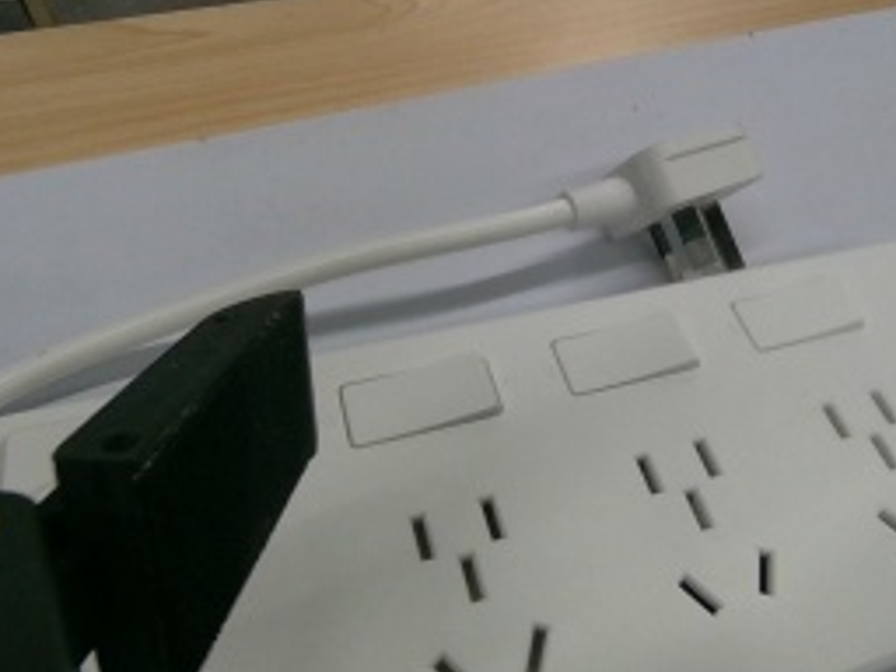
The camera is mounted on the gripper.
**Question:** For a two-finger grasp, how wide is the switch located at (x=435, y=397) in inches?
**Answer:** My estimate is 0.5 in.

